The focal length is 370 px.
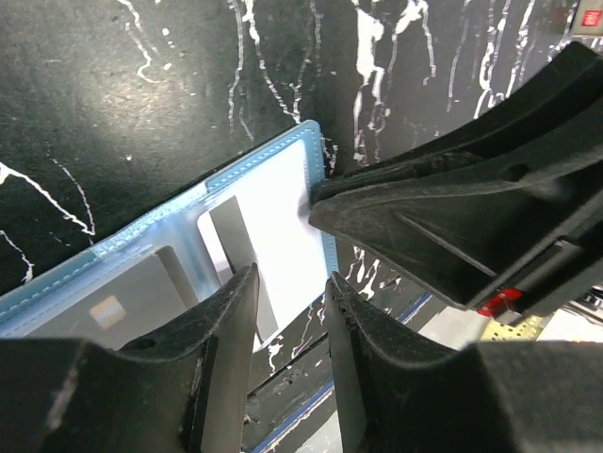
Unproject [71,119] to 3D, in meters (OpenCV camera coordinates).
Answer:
(-0.060, -0.029, 0.097)

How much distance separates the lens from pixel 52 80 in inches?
3.58

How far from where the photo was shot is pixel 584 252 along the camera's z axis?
0.439ft

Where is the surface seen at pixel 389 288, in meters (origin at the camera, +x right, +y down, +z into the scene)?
(0.078, 0.049, 0.304)

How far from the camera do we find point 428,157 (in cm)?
15.5

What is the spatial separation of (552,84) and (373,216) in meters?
0.083

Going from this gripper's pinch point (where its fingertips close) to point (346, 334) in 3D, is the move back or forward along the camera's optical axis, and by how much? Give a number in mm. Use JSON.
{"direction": "back", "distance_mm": 65}

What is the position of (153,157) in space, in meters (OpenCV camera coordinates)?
(-0.045, -0.023, 0.118)

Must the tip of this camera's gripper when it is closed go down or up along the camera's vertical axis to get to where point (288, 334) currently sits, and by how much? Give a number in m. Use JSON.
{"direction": "down", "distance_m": 0.045}

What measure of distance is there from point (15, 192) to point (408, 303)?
329 millimetres

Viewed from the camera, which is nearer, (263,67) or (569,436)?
(569,436)

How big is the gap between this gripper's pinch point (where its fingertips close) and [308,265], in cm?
5.2

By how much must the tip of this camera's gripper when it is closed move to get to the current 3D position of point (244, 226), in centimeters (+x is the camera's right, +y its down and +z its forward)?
(-1.9, -2.0, 0.6)

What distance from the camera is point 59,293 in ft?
0.368

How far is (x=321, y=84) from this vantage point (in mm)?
154

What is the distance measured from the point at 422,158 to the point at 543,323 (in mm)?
727

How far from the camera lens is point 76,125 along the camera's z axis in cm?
9.9

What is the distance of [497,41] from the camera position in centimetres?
24.7

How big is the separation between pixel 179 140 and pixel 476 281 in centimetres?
13.1

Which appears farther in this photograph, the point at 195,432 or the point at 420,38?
the point at 420,38

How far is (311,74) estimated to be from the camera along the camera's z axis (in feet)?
0.485

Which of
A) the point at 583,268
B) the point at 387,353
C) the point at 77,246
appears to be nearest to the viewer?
the point at 387,353

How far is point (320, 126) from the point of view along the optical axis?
0.541ft

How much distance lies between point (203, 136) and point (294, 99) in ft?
0.138

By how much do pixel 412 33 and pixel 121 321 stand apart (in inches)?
7.22

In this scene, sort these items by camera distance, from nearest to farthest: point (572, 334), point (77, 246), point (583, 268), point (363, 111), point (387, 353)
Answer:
point (387, 353)
point (77, 246)
point (583, 268)
point (363, 111)
point (572, 334)

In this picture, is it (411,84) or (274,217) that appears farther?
(411,84)
